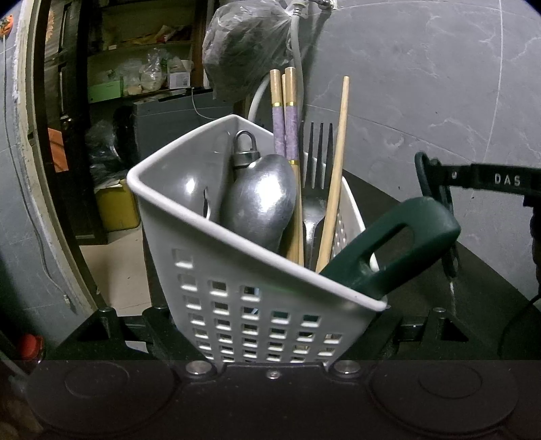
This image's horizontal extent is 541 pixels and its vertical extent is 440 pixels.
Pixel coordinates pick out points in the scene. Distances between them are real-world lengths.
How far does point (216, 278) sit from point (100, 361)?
45 millimetres

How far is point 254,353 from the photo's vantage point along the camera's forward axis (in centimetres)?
10.0

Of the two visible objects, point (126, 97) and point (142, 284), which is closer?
point (142, 284)

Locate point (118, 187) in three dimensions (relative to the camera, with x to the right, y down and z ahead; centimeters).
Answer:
(-97.7, -28.3, 135.2)

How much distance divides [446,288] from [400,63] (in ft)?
1.446

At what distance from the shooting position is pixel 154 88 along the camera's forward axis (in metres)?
1.510

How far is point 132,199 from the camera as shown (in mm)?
1461

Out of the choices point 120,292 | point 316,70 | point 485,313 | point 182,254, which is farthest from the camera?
point 120,292

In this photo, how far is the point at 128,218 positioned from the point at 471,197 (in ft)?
5.819

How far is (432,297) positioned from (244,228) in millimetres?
265

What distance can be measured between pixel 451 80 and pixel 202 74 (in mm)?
1710

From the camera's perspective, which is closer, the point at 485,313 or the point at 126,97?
the point at 485,313

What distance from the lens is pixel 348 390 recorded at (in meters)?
0.049

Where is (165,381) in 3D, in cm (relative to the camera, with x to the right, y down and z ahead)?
(-2.7, 3.6, 5.0)

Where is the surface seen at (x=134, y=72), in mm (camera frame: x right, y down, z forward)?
(-1033, -1188, 1384)

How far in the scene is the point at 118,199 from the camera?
1399mm

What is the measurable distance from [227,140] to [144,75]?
1949 millimetres

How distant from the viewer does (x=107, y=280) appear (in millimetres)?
1170

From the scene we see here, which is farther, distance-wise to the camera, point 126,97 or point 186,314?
point 126,97

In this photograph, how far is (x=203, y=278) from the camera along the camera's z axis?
75 mm

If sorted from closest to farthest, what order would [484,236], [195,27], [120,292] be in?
[484,236]
[120,292]
[195,27]

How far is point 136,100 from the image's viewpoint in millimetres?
1471

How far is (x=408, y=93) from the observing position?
40.0cm
